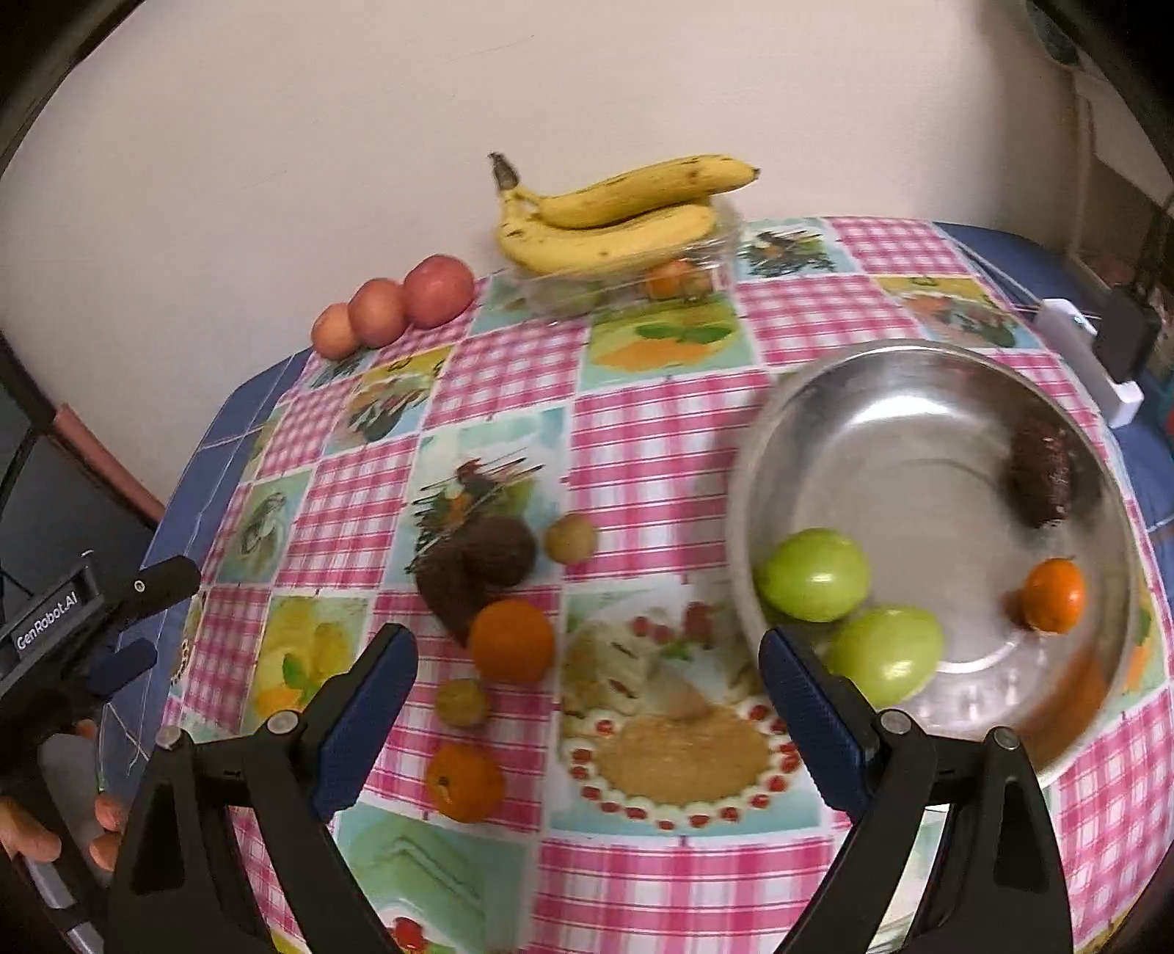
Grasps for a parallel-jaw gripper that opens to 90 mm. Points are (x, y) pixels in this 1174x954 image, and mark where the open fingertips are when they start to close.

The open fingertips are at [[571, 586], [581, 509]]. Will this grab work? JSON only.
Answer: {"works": true}

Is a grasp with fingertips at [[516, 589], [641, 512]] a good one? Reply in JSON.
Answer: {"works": false, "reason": "blocked"}

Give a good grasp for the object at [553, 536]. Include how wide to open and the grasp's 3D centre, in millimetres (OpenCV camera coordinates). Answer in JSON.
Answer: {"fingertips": [[564, 593], [587, 503]], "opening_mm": 52, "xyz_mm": [-5, 21, 228]}

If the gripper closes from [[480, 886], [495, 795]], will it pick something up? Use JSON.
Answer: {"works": false, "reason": "finger_hits_object"}

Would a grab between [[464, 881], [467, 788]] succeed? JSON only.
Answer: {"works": false, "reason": "finger_hits_object"}

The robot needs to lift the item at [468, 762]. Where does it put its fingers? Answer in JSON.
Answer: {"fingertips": [[473, 725], [481, 842]]}

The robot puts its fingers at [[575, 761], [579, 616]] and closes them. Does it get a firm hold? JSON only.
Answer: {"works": false, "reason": "misses"}

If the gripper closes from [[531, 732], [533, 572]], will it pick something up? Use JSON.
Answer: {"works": false, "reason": "blocked"}

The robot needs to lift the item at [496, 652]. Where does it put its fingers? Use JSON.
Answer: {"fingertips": [[488, 704], [555, 597]]}

